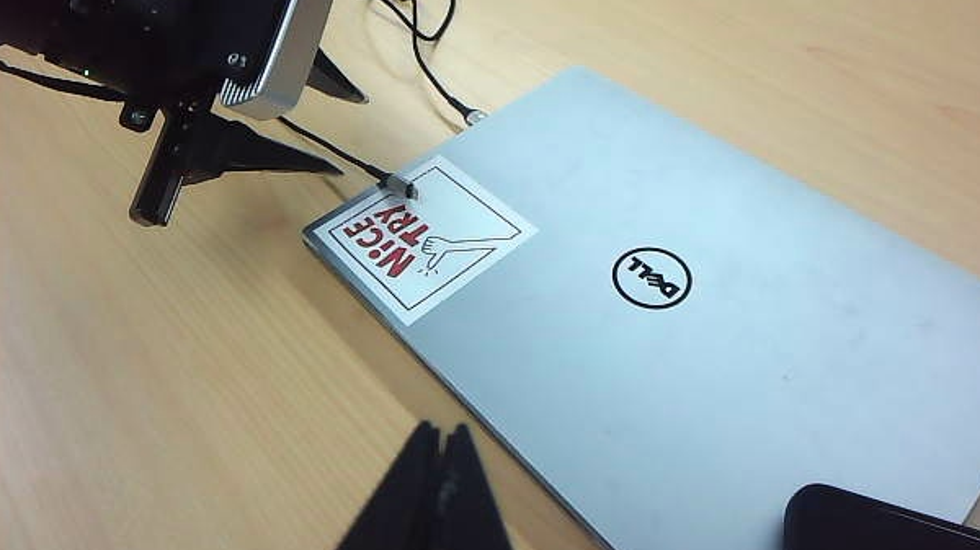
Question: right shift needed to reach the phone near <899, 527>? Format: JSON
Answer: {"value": true}

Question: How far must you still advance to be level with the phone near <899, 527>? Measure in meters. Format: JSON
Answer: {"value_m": 0.106}

